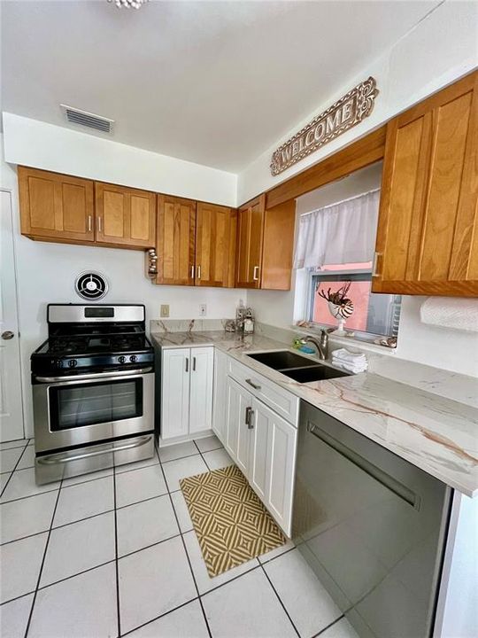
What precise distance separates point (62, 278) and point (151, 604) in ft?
7.43

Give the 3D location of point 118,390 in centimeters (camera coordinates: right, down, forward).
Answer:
(-91, 54, 198)

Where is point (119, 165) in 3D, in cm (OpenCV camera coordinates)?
(-95, -123, 211)

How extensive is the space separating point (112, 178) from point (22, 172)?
0.58m

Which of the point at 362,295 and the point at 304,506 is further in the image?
the point at 362,295

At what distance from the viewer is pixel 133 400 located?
2039mm

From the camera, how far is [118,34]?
1.20 meters

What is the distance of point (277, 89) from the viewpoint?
1492 mm

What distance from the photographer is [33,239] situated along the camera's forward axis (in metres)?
2.14

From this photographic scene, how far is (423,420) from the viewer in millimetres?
1040

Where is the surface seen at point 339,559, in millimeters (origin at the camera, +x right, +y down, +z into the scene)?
(422, 1009, 1106)

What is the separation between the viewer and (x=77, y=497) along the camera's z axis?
1.73 meters

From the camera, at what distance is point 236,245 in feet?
8.59

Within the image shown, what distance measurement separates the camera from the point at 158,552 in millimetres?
1394

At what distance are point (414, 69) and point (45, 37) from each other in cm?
167

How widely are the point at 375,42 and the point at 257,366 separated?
1708mm

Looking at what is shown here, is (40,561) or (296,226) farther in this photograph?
(296,226)

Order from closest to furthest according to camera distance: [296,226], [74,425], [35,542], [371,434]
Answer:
[371,434]
[35,542]
[74,425]
[296,226]

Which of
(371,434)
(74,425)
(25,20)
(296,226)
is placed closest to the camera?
(371,434)

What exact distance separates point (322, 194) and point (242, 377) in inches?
58.6

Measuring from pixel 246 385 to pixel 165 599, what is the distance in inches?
42.8

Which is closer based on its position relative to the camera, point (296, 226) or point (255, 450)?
point (255, 450)

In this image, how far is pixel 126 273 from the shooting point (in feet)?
8.12
